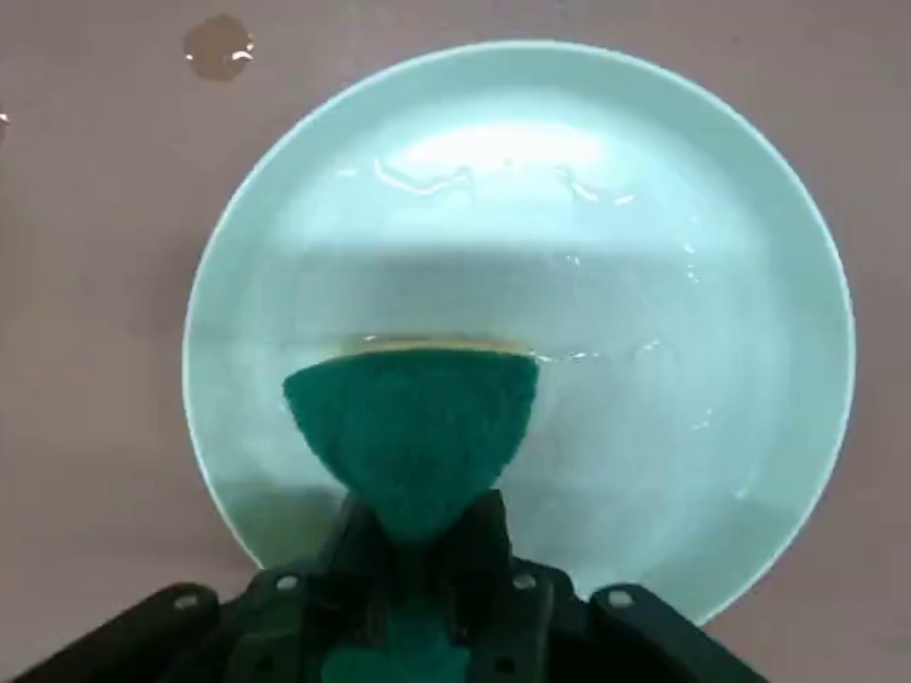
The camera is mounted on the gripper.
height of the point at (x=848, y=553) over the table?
0.0 centimetres
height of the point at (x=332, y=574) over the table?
7.1 centimetres
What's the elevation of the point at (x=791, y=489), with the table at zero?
1.9 centimetres
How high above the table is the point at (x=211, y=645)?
8.8 centimetres
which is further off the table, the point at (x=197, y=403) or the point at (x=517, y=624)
The point at (x=517, y=624)
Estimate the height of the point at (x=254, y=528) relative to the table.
1.7 centimetres
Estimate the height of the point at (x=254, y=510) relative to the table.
1.5 centimetres
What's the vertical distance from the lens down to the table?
16.4 centimetres
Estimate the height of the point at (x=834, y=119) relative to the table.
0.0 centimetres
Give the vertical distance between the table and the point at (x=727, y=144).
1.7 centimetres
